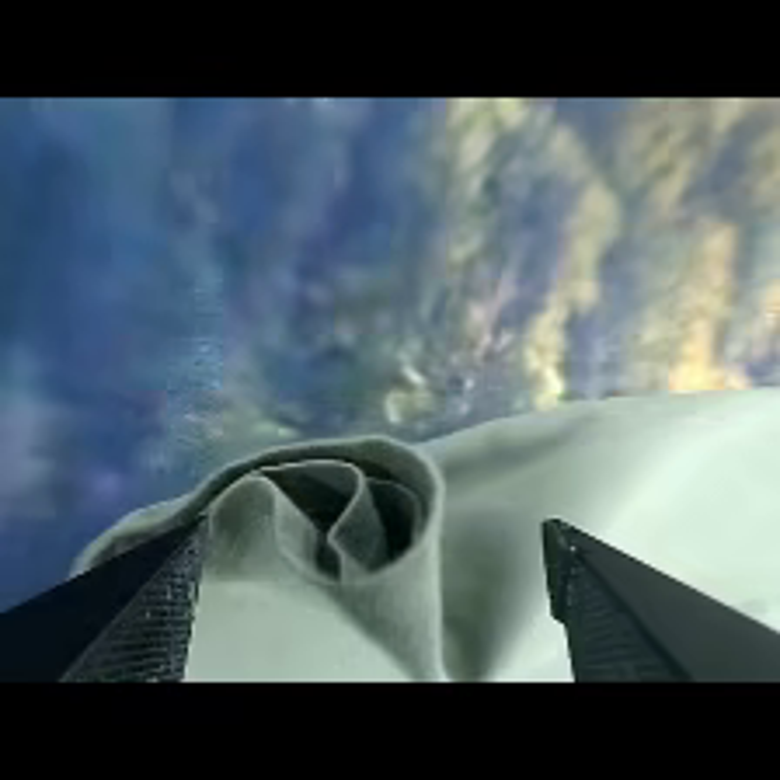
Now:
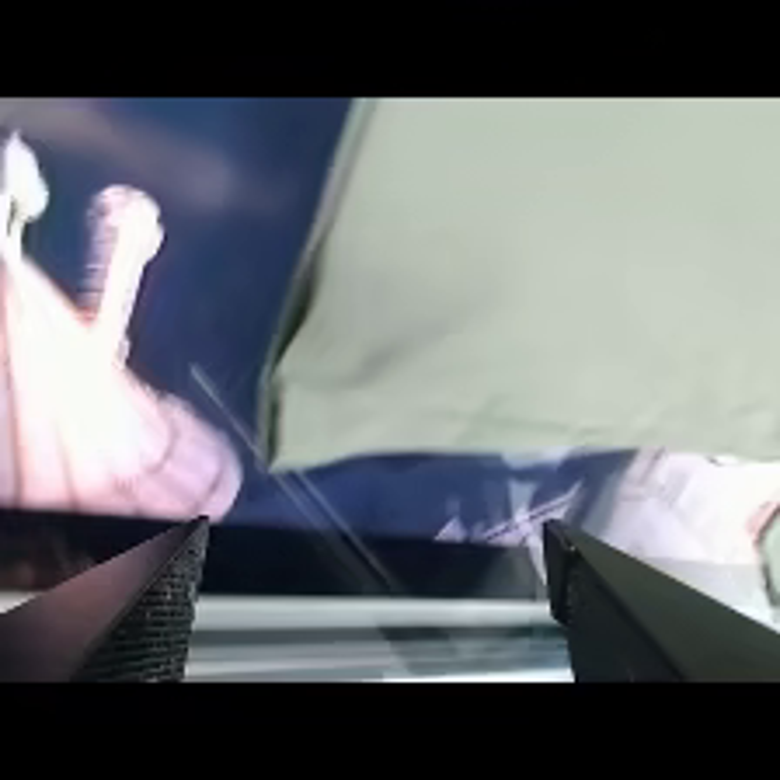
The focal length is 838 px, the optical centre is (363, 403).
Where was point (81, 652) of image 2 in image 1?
on the gripper
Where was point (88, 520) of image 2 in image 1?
out of view
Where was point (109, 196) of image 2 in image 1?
out of view
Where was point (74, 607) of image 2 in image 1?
on the gripper
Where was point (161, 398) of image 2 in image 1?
out of view
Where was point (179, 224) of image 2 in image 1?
out of view
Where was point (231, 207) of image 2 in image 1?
out of view
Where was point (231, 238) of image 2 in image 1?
out of view
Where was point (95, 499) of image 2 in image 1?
out of view
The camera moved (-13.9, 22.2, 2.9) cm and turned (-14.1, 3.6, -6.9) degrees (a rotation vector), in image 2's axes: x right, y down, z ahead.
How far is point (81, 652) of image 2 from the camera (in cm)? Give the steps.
In image 1: it moves with the camera, so can't triangulate
Depth by eye ≈ 10.4 cm
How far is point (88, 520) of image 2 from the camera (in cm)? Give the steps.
In image 1: out of view, so can't triangulate
Depth by eye ≈ 26.2 cm
